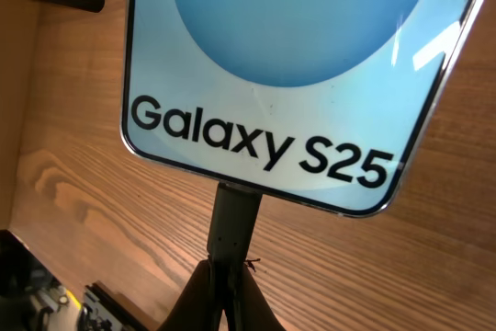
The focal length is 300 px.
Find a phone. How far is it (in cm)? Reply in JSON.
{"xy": [284, 88], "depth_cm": 6.1}
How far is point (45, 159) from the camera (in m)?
0.651
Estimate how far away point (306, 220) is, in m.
0.308
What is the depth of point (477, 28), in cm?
23.5
